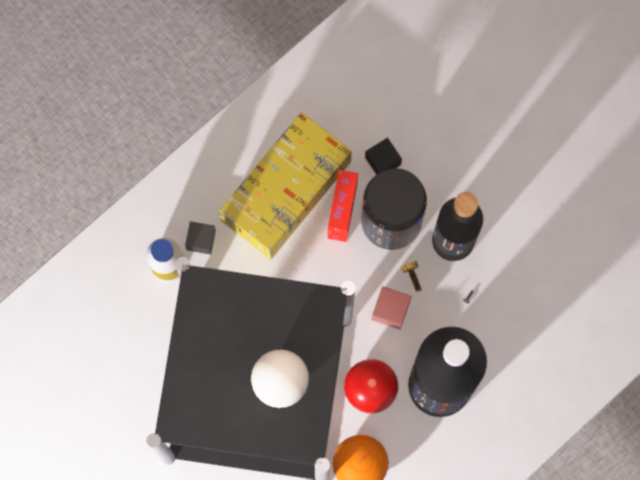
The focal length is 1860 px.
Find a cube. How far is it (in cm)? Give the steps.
Location: (391, 308)
Edge pixels: (385, 324), (396, 291)
Size in the image = sqrt((396 - 385)**2 + (324 - 291)**2) = 35 px
Real size ~ 4.8 cm
Distance = focal length * real size / size in the image = 1860 * 4.8 / 35 = 255.1 cm
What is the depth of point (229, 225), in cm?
258.3
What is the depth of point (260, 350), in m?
2.317
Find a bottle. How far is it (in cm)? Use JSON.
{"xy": [164, 259], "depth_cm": 247.7}
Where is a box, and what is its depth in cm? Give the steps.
Location: (285, 185)
Edge pixels: (243, 237), (328, 133)
Size in the image = sqrt((328 - 243)**2 + (237 - 133)**2) = 134 px
Real size ~ 18.5 cm
Distance = focal length * real size / size in the image = 1860 * 18.5 / 134 = 256.8 cm
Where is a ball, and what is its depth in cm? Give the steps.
Location: (280, 378)
Edge pixels: (252, 378), (308, 378)
Size in the image = 308 - 252 = 56 px
Real size ~ 6.8 cm
Distance = focal length * real size / size in the image = 1860 * 6.8 / 56 = 225.9 cm
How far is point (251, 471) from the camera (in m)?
2.530
